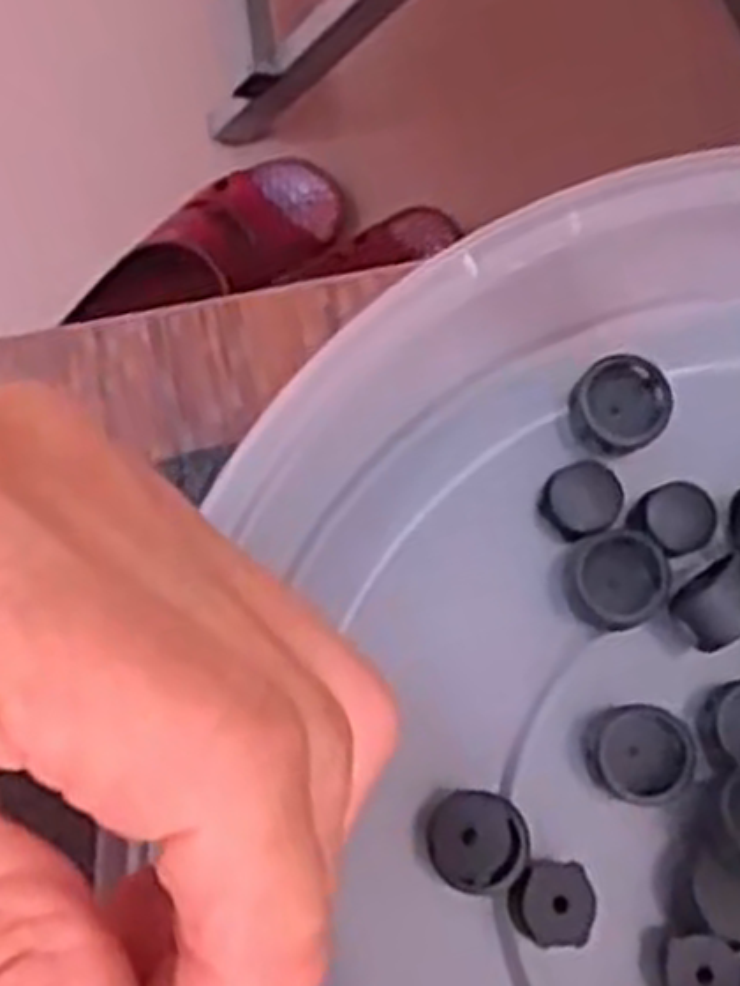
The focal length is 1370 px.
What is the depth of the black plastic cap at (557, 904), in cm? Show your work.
Edges: (552, 860), (552, 948)
Real span: about 1.5 cm
Span in the image = 948 - 860 = 88 px
Distance from the camera = focal length * real span / span in the image = 1370 * 1.5 / 88 = 23.4 cm
